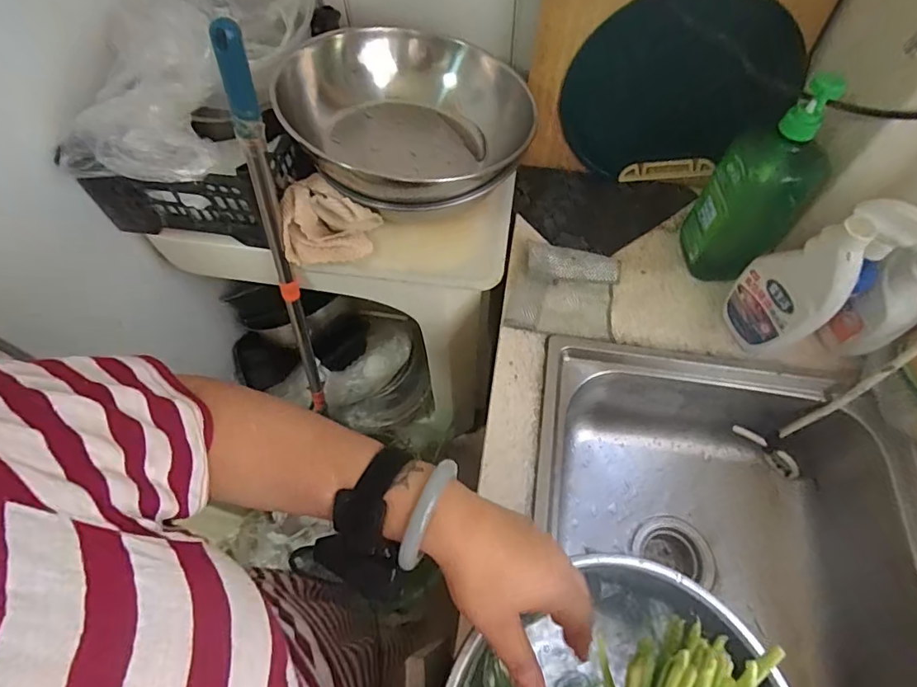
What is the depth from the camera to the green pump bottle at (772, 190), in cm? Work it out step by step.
Opposite edges: (842, 79), (693, 277)
Real size parallel to the image plane ≈ 29.2 cm
Apparent size = √((842 - 693)² + (277 - 79)²) = 248 px
Focal length ≈ 500 px
Depth = focal length × real size / apparent size = 500 × 29.2 / 248 = 58.9 cm
